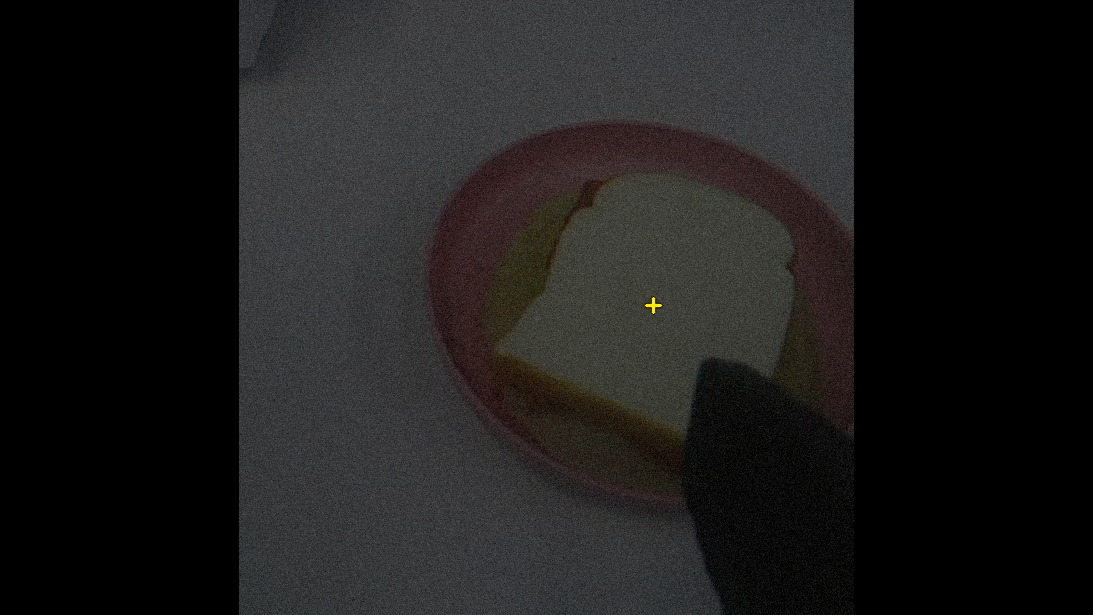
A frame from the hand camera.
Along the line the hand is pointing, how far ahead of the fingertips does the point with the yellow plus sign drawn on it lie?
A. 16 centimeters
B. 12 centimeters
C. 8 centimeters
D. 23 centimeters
D.
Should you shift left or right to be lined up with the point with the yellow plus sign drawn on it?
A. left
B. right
B.
